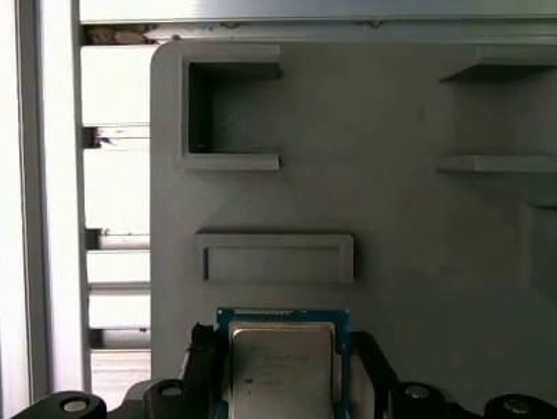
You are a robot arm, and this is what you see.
How far away from the viewer does the small square green-rimmed cpu seen at (x=281, y=376) sit?
A) 158 millimetres B) 237 millimetres
=> A) 158 millimetres
Distance from camera to the grey moulded tray seen at (x=414, y=237): does it exceed 300 millimetres?
A) No B) Yes
=> A) No
Depth reading at pixel (x=31, y=351)?
A) 123 millimetres B) 218 millimetres C) 39 millimetres D) 69 millimetres
=> B) 218 millimetres
Along the viewing direction, how far away is pixel (x=162, y=100)?
A) 333 millimetres B) 204 millimetres C) 544 millimetres D) 888 millimetres
=> B) 204 millimetres
What's the depth to pixel (x=323, y=136)?
A) 987 millimetres B) 586 millimetres C) 207 millimetres D) 348 millimetres
=> C) 207 millimetres
Between pixel (x=219, y=204) and pixel (x=391, y=373), what's closest to the camera?
A) pixel (x=219, y=204) B) pixel (x=391, y=373)
=> B) pixel (x=391, y=373)
Estimate how far from the lens pixel (x=87, y=24) is.
A) 208 millimetres B) 415 millimetres C) 104 millimetres
=> A) 208 millimetres
At what distance from the camera does pixel (x=57, y=250) appear?
A) 112 millimetres B) 216 millimetres C) 417 millimetres
=> B) 216 millimetres
